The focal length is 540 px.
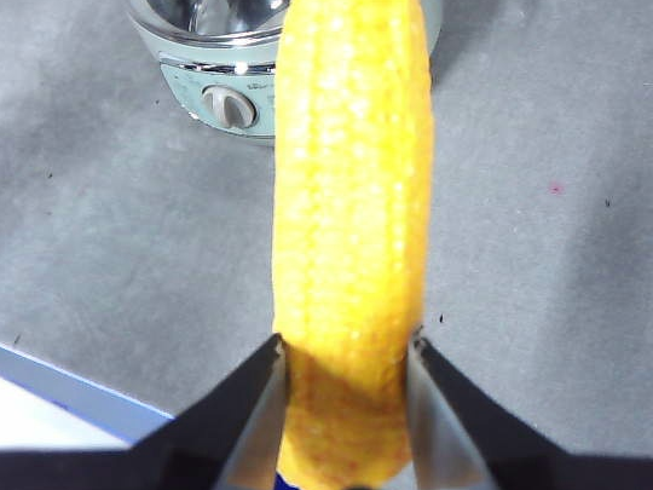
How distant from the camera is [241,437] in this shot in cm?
8.8

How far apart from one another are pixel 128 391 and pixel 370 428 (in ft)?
1.12

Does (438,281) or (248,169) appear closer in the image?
(438,281)

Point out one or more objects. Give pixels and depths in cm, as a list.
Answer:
- corn (354, 207): 11.6 cm
- grey worktop (584, 219): 38.8 cm
- pot (241, 70): 36.8 cm

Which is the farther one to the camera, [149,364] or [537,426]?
[149,364]

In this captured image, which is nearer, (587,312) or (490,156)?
(587,312)

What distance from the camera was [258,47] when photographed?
35.4 centimetres

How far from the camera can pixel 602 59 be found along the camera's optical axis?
1.427ft

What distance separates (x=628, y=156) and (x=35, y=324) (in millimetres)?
486

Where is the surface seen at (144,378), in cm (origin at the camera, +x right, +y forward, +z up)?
(-13.8, 42.3, -10.1)

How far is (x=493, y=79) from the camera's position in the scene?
45.3 centimetres

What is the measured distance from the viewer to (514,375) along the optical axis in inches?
14.14

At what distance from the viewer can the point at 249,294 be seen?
1.412 feet

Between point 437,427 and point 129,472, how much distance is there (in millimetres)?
61

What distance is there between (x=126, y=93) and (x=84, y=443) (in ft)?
1.06

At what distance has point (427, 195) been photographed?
0.395ft

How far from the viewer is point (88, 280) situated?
46.9cm

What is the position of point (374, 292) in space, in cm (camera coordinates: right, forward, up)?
(1.0, 11.9, -1.0)
